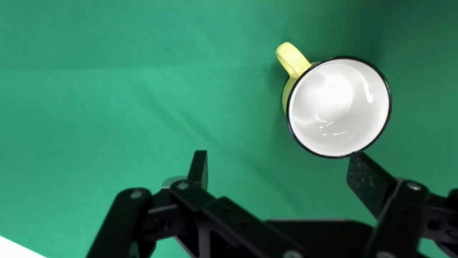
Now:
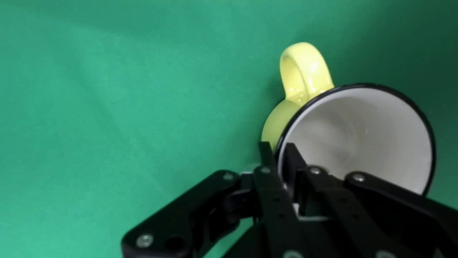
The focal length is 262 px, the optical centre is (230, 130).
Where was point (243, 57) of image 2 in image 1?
[259, 57]
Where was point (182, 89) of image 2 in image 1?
[222, 91]
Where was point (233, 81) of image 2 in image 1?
[256, 76]
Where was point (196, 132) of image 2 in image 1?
[240, 118]
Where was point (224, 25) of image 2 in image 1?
[239, 39]
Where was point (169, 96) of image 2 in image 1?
[214, 98]
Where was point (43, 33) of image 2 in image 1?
[119, 80]
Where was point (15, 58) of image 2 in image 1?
[105, 102]
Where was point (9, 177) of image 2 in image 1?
[123, 181]
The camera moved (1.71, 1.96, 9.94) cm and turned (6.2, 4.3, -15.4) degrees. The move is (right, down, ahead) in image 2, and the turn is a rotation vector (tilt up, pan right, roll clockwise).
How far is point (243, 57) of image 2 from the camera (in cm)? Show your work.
Same point in image 1: (259, 57)
Lens distortion: small
Corrected for the turn = (259, 57) rotated by (-6.2, -4.3, 15.4) degrees = (253, 94)
Shift in y = 94 − 57 = 37 px
Pixels from centre = 94 − 130 = -36 px
Depth = (focal length × move down − pixels from centre × move ahead) ÷ shift = (262 × 1.96 − (-36) × 9.94) ÷ 37 = (513.52 − (-357.84)) ÷ 37 = 871.36 ÷ 37 = 23.6 cm
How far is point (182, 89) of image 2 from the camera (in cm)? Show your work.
Same point in image 1: (222, 91)
Lens distortion: small
Corrected for the turn = (222, 91) rotated by (-6.2, -4.3, 15.4) degrees = (209, 116)
Shift in x = 209 − 182 = 27 px
Pixels from centre = 209 − 230 = -21 px
Depth = (focal length × move right − pixels from centre × move ahead) ÷ shift = (262 × 1.71 − (-21) × 9.94) ÷ 27 = (448.02 − (-208.74)) ÷ 27 = 656.76 ÷ 27 = 24.3 cm
